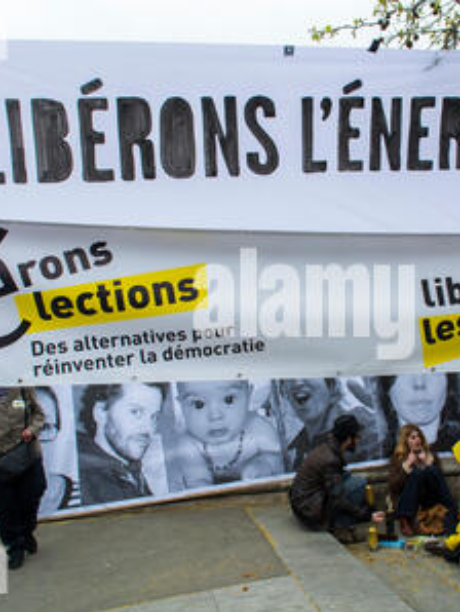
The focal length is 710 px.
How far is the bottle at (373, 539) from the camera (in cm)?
628.1
